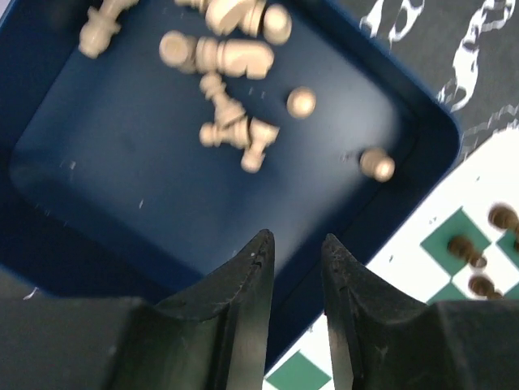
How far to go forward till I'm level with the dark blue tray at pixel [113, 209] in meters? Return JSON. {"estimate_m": 0.048}
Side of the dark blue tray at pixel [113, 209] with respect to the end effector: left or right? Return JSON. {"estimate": "left"}
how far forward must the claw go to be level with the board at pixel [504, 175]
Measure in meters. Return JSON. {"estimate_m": 0.071}
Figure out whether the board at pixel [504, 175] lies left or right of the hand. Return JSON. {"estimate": "right"}
